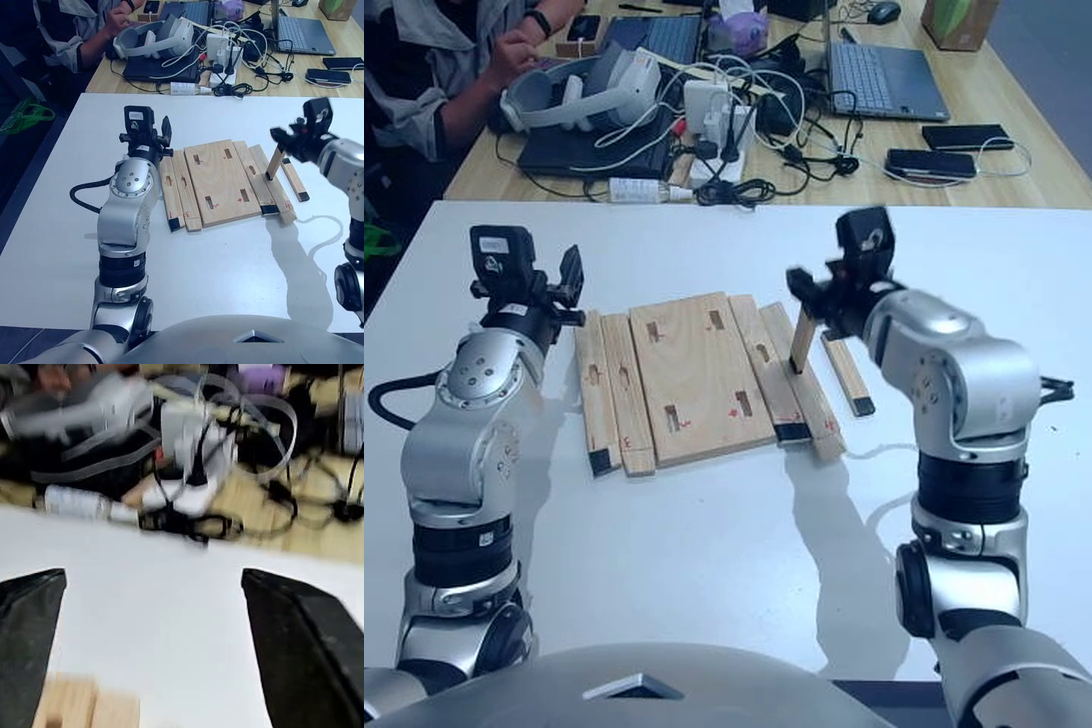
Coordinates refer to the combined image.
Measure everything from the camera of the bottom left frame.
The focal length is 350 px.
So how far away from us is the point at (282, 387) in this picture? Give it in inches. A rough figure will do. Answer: 38 inches.
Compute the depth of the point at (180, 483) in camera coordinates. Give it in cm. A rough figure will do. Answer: 55 centimeters.
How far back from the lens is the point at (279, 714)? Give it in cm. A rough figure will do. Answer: 8 centimeters.
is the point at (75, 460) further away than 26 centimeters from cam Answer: Yep.
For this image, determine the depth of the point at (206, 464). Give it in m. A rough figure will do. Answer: 0.53 meters.
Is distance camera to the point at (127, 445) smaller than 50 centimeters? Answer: Nope.
